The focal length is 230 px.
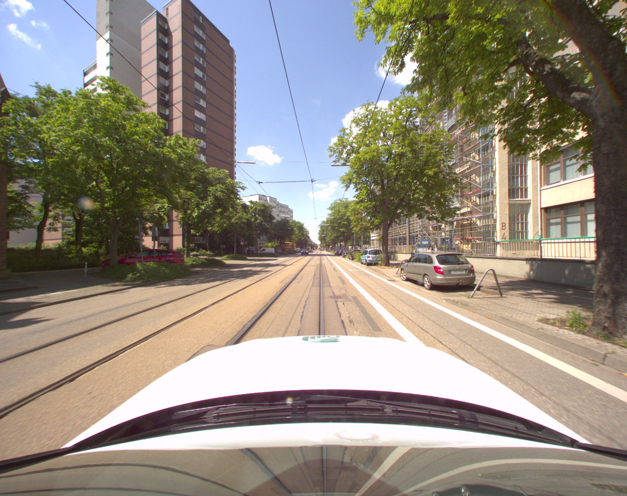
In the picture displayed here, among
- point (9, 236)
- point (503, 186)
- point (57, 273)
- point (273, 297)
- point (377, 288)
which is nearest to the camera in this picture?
point (273, 297)

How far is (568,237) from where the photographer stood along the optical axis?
665 inches

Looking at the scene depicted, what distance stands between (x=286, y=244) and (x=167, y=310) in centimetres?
6908

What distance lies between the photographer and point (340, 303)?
262 inches

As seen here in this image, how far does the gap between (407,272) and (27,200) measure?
27.7 meters

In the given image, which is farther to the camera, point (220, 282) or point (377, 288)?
point (220, 282)

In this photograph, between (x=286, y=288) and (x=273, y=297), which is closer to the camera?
(x=273, y=297)

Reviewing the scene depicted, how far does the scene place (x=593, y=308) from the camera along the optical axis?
13.1 feet

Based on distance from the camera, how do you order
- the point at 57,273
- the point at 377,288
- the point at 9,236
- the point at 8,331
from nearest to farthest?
the point at 8,331, the point at 377,288, the point at 9,236, the point at 57,273

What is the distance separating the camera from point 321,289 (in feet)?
29.9

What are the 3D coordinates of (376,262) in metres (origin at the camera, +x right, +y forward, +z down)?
(5.46, 21.77, 1.44)

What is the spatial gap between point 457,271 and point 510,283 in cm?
261

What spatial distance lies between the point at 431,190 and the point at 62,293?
18.2 m

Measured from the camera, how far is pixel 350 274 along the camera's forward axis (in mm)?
14473

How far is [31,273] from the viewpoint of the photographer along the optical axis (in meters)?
13.8

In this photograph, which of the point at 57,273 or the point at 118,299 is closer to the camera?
the point at 118,299

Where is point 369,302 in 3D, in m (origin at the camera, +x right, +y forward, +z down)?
(1.45, 6.60, 1.56)

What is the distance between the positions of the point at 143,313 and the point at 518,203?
25363 mm

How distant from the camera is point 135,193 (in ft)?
44.4

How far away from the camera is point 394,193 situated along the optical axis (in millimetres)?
16759

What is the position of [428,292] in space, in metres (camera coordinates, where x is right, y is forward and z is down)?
(4.13, 8.80, 1.71)

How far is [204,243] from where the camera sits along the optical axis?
47.3m

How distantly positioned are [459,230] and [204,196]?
26.4 meters
